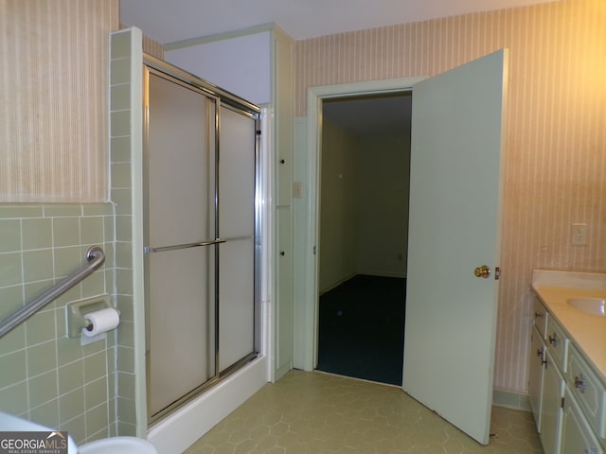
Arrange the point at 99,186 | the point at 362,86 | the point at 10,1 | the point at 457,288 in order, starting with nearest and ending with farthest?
the point at 10,1 < the point at 99,186 < the point at 457,288 < the point at 362,86

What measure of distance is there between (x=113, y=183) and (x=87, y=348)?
0.68 m

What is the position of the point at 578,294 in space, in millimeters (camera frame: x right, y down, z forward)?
(1496, 368, 2051)

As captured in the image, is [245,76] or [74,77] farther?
[245,76]

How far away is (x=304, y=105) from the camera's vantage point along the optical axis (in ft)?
9.15

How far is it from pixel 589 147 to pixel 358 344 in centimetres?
231

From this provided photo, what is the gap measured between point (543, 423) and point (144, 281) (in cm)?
204

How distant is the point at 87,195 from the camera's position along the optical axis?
59.5 inches

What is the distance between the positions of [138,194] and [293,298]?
1607mm

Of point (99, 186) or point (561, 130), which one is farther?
point (561, 130)

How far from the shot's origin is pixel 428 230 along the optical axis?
2.37 m

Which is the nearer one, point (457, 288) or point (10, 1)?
point (10, 1)

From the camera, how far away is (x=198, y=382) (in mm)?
2111

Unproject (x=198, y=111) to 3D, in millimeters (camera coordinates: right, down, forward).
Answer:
(-555, -615, 2000)

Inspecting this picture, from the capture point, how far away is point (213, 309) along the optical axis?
7.23ft

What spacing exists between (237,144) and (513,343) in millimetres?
2150

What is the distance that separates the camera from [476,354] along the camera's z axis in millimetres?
2059

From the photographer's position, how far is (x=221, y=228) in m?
2.26

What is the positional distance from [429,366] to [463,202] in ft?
3.43

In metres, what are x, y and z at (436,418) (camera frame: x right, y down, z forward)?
(0.81, 1.16, 2.29)

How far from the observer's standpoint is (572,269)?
2.24m

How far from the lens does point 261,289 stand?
264 centimetres

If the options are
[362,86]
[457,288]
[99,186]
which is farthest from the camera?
[362,86]
